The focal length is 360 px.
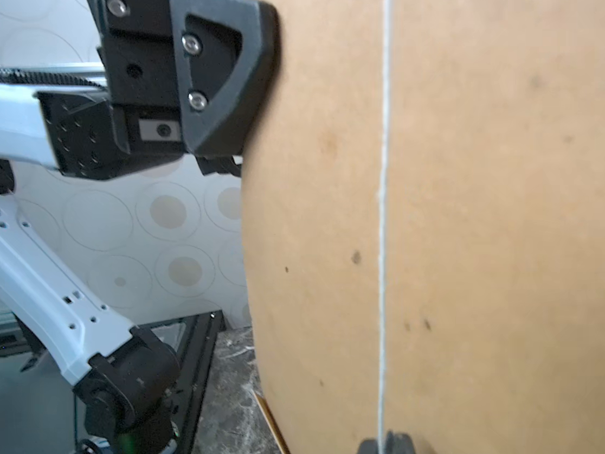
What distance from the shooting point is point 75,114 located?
0.29 m

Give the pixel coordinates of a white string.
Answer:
(383, 206)

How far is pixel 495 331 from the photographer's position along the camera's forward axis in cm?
6.4

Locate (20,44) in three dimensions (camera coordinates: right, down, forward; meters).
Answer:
(-0.391, -0.243, 0.647)

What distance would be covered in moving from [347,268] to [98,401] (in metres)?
0.40

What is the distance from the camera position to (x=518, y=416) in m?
0.06

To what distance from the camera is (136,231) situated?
2.421ft

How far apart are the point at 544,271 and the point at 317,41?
0.284 ft

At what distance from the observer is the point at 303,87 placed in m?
0.12

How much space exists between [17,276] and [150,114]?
1.009 feet

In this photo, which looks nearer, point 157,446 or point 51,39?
point 157,446

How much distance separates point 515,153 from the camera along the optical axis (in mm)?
57

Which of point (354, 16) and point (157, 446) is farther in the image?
point (157, 446)

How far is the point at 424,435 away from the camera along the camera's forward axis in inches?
3.39

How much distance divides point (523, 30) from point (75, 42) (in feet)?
2.40

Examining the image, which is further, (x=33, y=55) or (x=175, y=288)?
(x=175, y=288)

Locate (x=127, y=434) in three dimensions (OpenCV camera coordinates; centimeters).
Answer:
(-18.7, 21.6, 44.8)

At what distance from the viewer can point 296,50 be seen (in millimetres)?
122
